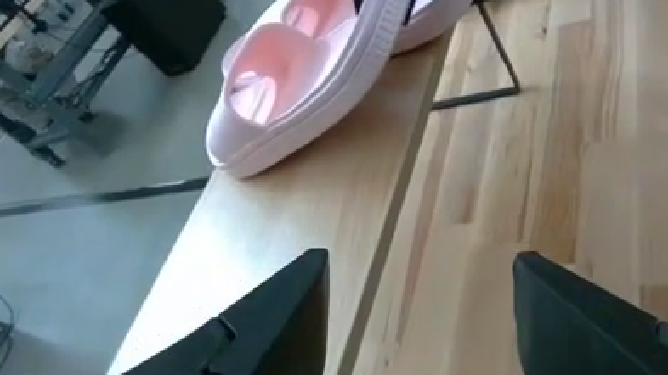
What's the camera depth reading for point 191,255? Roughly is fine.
0.4 m
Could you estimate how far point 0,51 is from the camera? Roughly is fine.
3.0 m
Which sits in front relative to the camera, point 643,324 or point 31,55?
point 643,324
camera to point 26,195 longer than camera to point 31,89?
yes
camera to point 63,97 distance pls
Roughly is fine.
3.4 m
